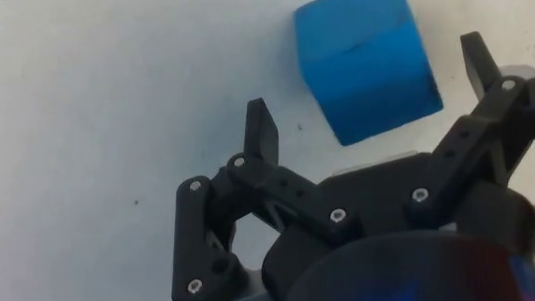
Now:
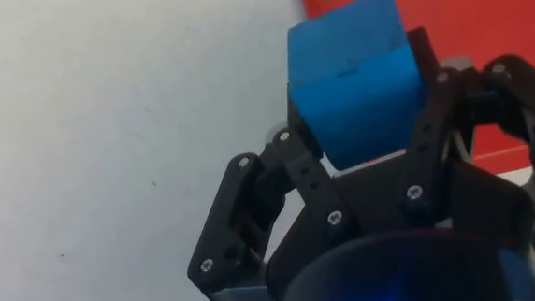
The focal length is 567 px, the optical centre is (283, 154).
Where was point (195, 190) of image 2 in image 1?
[356, 155]
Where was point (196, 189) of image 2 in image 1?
[358, 154]
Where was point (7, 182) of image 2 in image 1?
[97, 103]
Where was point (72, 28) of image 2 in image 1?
out of view
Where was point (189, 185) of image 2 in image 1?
[351, 147]
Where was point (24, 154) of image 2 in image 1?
[136, 66]
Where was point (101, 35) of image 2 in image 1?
out of view
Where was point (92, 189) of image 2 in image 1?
[216, 131]
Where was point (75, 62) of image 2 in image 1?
out of view
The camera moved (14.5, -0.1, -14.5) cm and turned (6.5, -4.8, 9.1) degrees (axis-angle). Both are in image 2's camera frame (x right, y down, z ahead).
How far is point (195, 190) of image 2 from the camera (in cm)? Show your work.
Same point in image 1: (356, 155)
Lens distortion: small
Without the rotation = (356, 155) rotated by (-6.5, 4.8, -9.1) degrees = (410, 204)
Shift in x = 410 − 195 = 215 px
Pixels from centre = 410 − 283 = 127 px
Depth = (focal length × move right − pixels from centre × move ahead) ÷ shift = (567 × 14.5 − 127 × (-14.5)) ÷ 215 = (8221.5 − (-1841.5)) ÷ 215 = 10063 ÷ 215 = 46.8 cm
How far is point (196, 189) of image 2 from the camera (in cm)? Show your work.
Same point in image 1: (358, 154)
Lens distortion: small
Without the rotation = (358, 154) rotated by (-6.5, 4.8, -9.1) degrees = (412, 203)
Shift in x = 412 − 196 = 216 px
Pixels from centre = 412 − 283 = 129 px
Depth = (focal length × move right − pixels from centre × move ahead) ÷ shift = (567 × 14.5 − 129 × (-14.5)) ÷ 216 = (8221.5 − (-1870.5)) ÷ 216 = 10092 ÷ 216 = 46.7 cm
